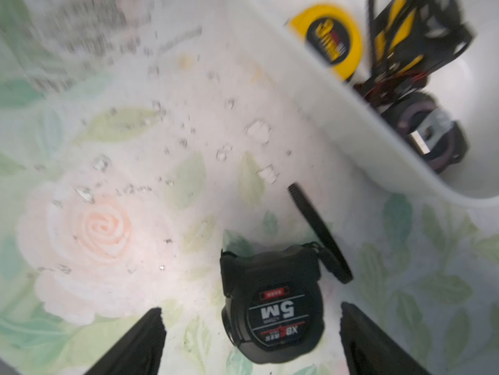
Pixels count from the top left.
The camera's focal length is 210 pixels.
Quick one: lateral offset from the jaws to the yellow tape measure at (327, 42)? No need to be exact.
For the yellow tape measure at (327, 42): 6 centimetres to the right.
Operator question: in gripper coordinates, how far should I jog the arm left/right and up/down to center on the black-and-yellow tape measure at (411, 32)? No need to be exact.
The sideways and vertical offset from the gripper's axis to the black-and-yellow tape measure at (411, 32) is 12 centimetres to the right and 12 centimetres up.
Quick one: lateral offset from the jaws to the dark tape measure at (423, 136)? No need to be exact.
For the dark tape measure at (423, 136): 13 centimetres to the right.
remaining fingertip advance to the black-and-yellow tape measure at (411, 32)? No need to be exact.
The black-and-yellow tape measure at (411, 32): 13 centimetres.
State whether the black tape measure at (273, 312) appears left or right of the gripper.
Looks like right.
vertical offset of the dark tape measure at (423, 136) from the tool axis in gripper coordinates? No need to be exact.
The up/down move of the end effector in its own frame that lines it up with the dark tape measure at (423, 136) is 5 centimetres up.
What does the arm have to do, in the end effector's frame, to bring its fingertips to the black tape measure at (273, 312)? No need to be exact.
In the end effector's own frame, reaching the black tape measure at (273, 312) takes a move of 2 centimetres to the right, 4 centimetres down and 3 centimetres forward.
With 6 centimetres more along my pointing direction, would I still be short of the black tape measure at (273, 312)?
No
